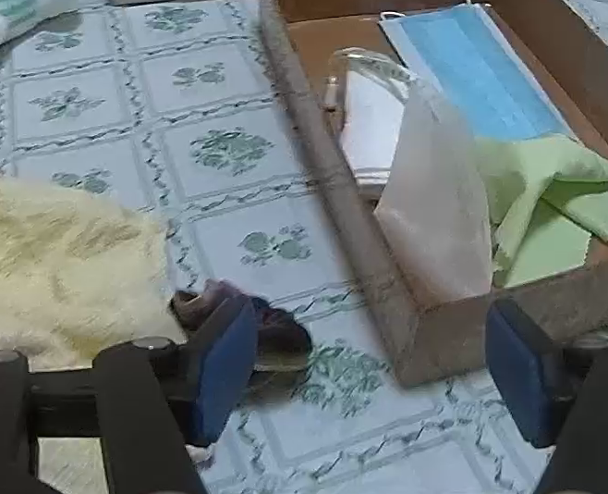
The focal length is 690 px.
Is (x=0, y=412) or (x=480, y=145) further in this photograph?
(x=480, y=145)

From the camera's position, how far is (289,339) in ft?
1.018

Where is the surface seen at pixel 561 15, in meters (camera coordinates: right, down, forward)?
(0.190, -0.169, 0.466)

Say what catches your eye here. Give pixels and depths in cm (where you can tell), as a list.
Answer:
- green cloth (548, 197)
- translucent white bag (432, 197): 34.1 cm
- blue face mask (469, 77): 48.9 cm
- yellow towel (40, 253): 34.8 cm

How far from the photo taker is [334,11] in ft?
1.753

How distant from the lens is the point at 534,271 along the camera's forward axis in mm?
373

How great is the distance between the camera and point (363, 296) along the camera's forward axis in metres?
0.362

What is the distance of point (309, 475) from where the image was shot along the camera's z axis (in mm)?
299

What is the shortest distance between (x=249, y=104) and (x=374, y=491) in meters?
0.277

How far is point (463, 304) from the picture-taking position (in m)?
0.289

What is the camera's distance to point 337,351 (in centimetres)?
34.2

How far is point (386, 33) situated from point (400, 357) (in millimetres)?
299

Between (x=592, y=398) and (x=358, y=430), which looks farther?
(x=358, y=430)

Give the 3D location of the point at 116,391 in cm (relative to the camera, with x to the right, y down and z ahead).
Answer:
(-2.5, 2.0, 9.0)

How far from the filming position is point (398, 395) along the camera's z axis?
32.7cm

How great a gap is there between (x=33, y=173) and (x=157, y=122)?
0.302ft

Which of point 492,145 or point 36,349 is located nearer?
point 36,349

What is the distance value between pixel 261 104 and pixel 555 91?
8.68 inches
